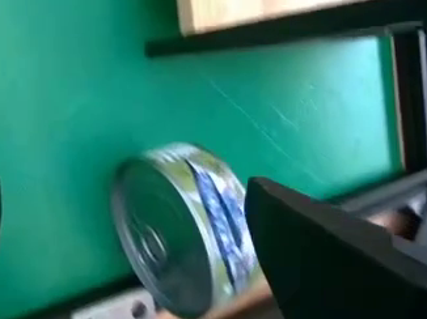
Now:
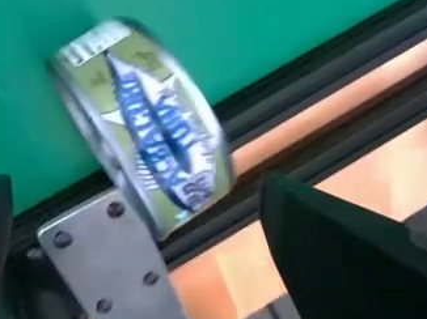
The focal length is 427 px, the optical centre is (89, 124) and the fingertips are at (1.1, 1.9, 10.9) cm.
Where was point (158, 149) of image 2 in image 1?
[225, 226]
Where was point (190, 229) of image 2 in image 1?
out of view
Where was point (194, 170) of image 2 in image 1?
[246, 249]
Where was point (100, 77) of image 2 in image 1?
[184, 171]
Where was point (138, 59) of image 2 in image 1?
[208, 165]
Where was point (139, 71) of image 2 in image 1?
[210, 172]
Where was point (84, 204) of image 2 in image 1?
[117, 301]
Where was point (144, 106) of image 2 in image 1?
[215, 193]
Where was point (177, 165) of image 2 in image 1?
[233, 240]
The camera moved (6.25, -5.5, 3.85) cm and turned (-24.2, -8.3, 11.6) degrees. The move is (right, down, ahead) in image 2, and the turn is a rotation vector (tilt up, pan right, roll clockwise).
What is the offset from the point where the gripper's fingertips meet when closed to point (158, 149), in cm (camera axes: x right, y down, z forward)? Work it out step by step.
In image 1: (225, 226)
Lens distortion: small
Corrected for the turn = (225, 226) rotated by (24.2, 8.3, -11.6) degrees = (298, 6)
Parallax in y = 6 - 149 = -143 px
Pixels from centre = 6 - 124 = -118 px
Depth = (focal length * move down - pixels from centre * move ahead) / parallax = (427 * (-5.5) - (-118) * 3.85) / (-143) = (-2348.5 - (-454.3)) / (-143) = -1894.2 / (-143) = 13.2 cm
Right of the camera = (x - centre x) * depth / focal length = (158 - 89) * 13.2 / 427 = 2.1 cm
Down from the camera = (y - centre y) * depth / focal length = (149 - 124) * 13.2 / 427 = 0.8 cm
From the fingertips = (right, down, depth) - fingertips = (2.1, 0.8, 13.2) - (1.1, 1.9, 10.9) = (1.0, -1.1, 2.3) cm
Would closing now pinch that exact spot? no
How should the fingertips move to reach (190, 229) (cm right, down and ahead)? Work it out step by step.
In image 1: out of view, so can't triangulate
Depth: about 25.0 cm
Right of the camera = (x - centre x) * depth / focal length = (190 - 89) * 25.0 / 427 = 5.9 cm
Down from the camera = (y - centre y) * depth / focal length = (229 - 124) * 25.0 / 427 = 6.1 cm
From the fingertips = (right, down, depth) - fingertips = (5.9, 6.1, 25.0) - (1.1, 1.9, 10.9) = (4.8, 4.2, 14.1) cm
Would closing now pinch that exact spot? no
